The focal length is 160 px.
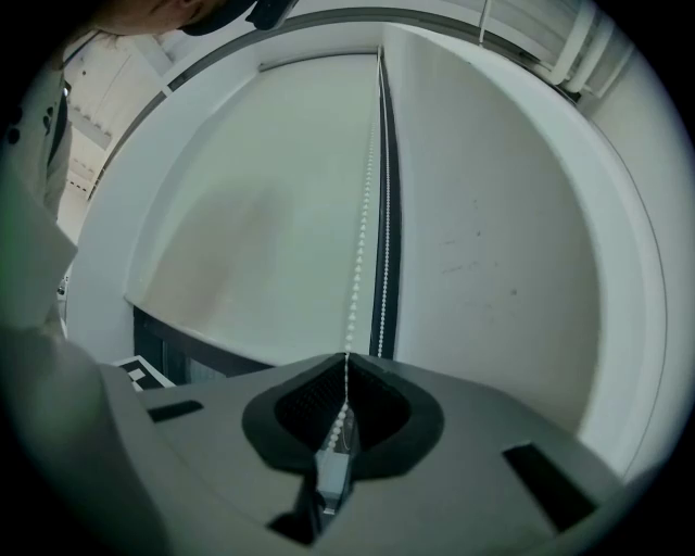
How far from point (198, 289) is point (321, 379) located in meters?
0.29

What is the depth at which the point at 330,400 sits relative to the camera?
84mm

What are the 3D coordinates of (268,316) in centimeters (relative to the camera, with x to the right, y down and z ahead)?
(-11.1, 5.6, 21.4)

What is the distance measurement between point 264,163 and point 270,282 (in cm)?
26.1

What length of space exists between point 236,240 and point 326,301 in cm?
17.7

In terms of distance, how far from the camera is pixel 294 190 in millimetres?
264

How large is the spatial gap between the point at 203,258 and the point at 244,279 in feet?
0.33

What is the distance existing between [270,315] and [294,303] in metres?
0.04

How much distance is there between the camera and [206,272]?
22.5 centimetres

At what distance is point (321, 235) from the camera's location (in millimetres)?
243

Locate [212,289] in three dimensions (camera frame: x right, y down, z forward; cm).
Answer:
(-22.3, 2.1, 22.5)

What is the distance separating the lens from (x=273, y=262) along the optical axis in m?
0.23

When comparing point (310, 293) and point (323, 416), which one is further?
point (310, 293)

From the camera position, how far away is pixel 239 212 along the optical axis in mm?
244

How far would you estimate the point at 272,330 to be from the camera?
0.690 feet

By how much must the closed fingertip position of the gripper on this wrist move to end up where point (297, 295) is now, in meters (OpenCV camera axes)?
(-0.062, -0.026, 0.111)

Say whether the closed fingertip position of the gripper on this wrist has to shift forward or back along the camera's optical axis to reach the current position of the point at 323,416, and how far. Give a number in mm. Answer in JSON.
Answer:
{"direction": "back", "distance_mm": 30}

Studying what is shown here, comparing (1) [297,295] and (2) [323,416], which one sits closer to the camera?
(2) [323,416]

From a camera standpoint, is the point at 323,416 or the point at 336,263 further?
the point at 336,263

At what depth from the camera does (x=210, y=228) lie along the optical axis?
0.24 m

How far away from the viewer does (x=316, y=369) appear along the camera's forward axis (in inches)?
3.19

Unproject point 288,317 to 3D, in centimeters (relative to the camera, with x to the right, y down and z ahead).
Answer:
(-8.1, 5.6, 21.2)

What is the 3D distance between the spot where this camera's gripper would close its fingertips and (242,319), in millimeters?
185
